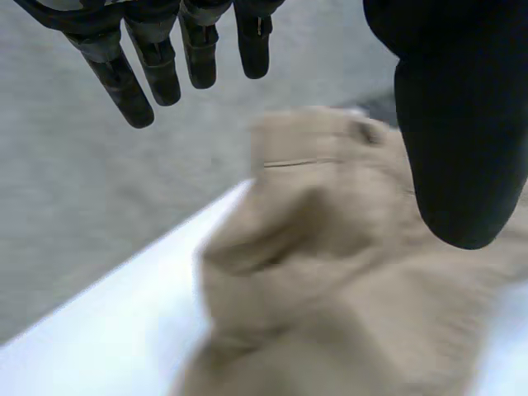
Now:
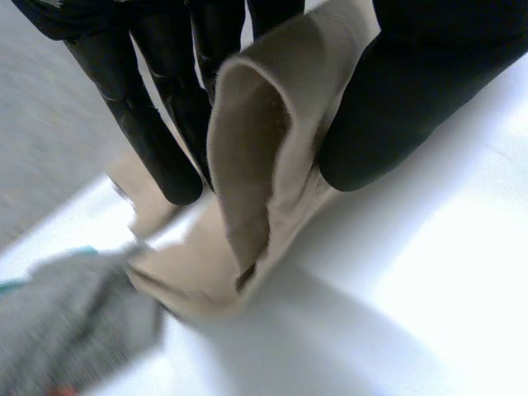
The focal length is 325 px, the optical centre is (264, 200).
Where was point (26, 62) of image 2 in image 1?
out of view
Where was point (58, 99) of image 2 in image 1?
[18, 225]
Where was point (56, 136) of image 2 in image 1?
[9, 264]
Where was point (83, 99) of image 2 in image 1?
[47, 224]
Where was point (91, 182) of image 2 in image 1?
[42, 311]
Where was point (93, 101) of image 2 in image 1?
[58, 226]
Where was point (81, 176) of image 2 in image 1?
[30, 304]
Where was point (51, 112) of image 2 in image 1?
[8, 239]
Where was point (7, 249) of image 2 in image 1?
out of view
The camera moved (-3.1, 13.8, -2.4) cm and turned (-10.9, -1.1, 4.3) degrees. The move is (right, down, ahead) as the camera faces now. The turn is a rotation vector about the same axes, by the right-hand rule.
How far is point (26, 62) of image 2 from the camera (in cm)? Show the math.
Match in image 1: out of view, so can't triangulate
Depth ≈ 49.3 cm
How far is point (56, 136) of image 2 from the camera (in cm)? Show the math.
Match in image 1: (9, 264)
Lens distortion: small
Corrected for the turn = (9, 264) rotated by (10.9, 1.1, -4.3) degrees = (28, 219)
Parallax in y = 219 − 136 = 83 px
Pixels from centre = 219 − 200 = 19 px
Depth = (focal length × move down − pixels from centre × move ahead) ÷ parallax = (325 × 13.8 − 19 × (-2.4)) ÷ 83 = (4485 − (-45.6)) ÷ 83 = 4530.6 ÷ 83 = 54.6 cm
